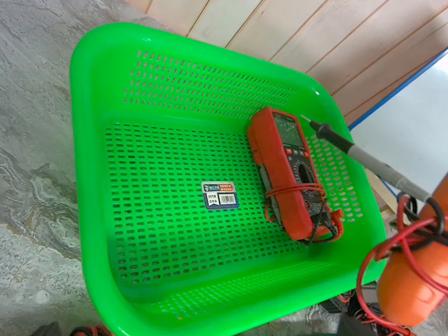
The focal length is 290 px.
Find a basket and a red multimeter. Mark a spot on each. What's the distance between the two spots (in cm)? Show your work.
Basket: pixel (193, 274), depth ~ 31.7 cm
Red multimeter: pixel (306, 218), depth ~ 34.9 cm
Offset in the image plane ~ 14.4 cm
Depth offset = 34.9 - 31.7 = 3.2 cm
Straight-line distance = sqrt(offset in the image plane**2 + depth offset**2) = sqrt(14.4**2 + 3.2**2) = 14.8 cm
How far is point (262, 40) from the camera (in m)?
0.47
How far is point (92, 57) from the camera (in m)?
0.24
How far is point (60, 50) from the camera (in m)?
0.34
